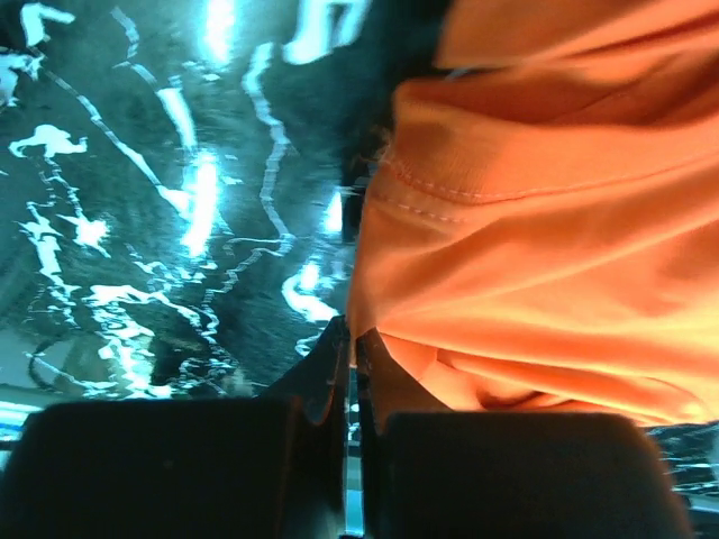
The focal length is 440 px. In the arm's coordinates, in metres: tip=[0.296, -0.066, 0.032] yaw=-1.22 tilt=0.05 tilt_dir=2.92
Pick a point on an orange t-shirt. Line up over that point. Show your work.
Orange t-shirt: at (537, 264)
Going straight down, the gripper lands at: (358, 278)
Error right in the picture ≈ 0.049 m
Error up in the picture ≈ 0.040 m
Picture right, in the arm's axes = (cos(yaw), sin(yaw)) = (cos(-1.22), sin(-1.22)) = (0.344, -0.939)
Picture up, in the arm's axes = (-sin(yaw), cos(yaw)) = (0.939, 0.344)
Move = error right × picture right + error up × picture up = 0.049 × (0.344, -0.939) + 0.040 × (0.939, 0.344) = (0.054, -0.032) m
Goal = tip + move = (0.296, -0.066) + (0.054, -0.032) = (0.350, -0.098) m
Distance to move = √(0.054² + (-0.032)²) = 0.063 m
Lined up before the move (within 0.02 m)? 0.063 ≥ 0.02, so no
